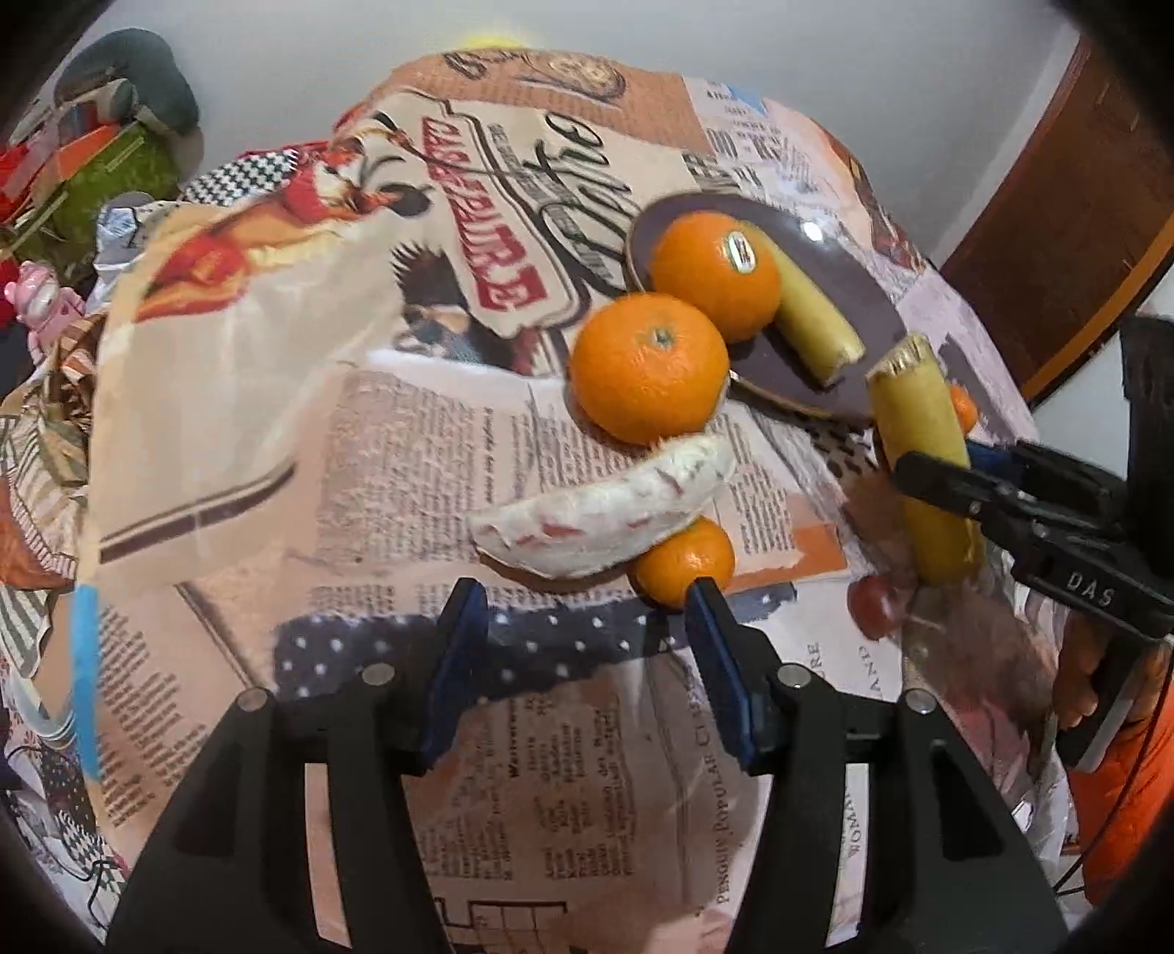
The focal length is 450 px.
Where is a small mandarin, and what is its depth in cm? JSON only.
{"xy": [687, 562], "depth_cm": 13.7}
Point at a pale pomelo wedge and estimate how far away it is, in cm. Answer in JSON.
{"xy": [602, 507], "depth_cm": 12.2}
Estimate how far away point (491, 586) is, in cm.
13.8
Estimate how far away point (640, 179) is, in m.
0.324
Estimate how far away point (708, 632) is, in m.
0.090
